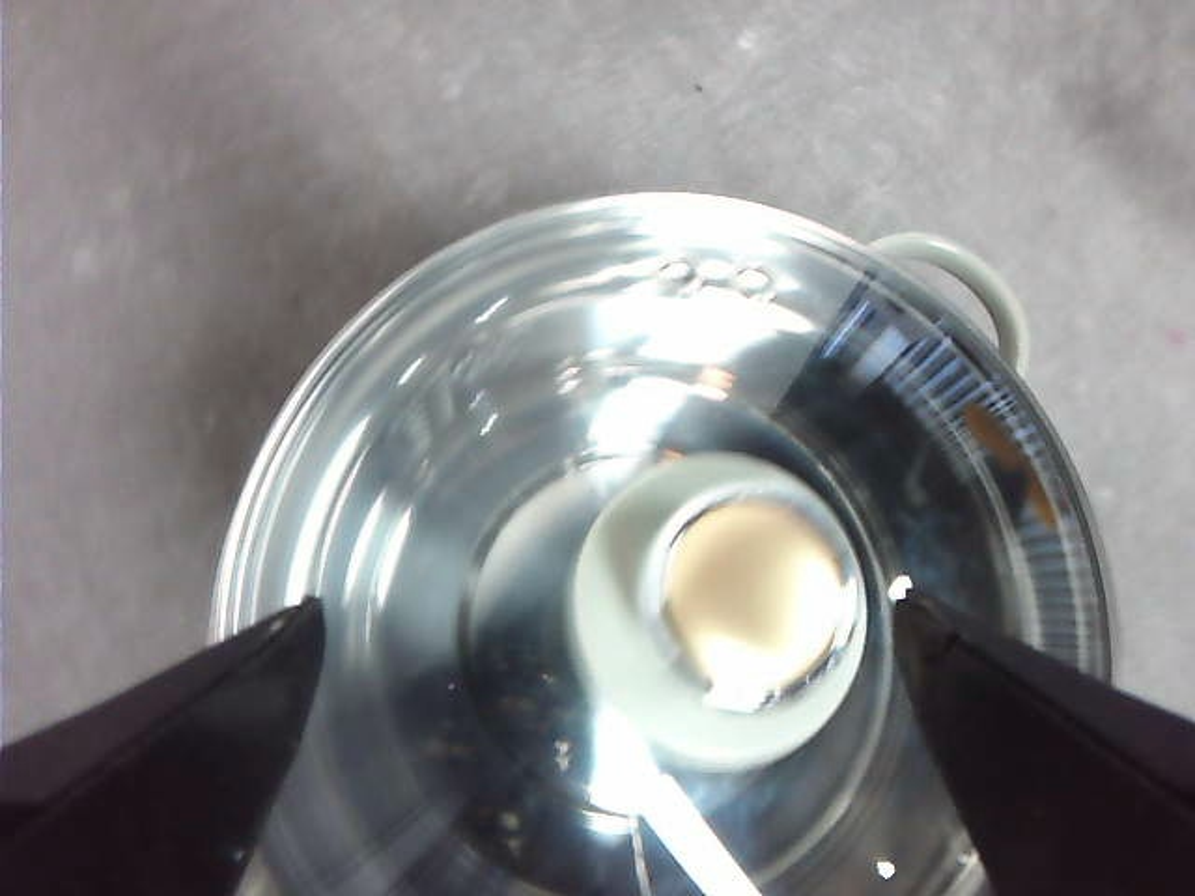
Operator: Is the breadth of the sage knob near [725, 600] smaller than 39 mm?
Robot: no
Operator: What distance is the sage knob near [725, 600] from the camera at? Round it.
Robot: 0.18 m from the camera.
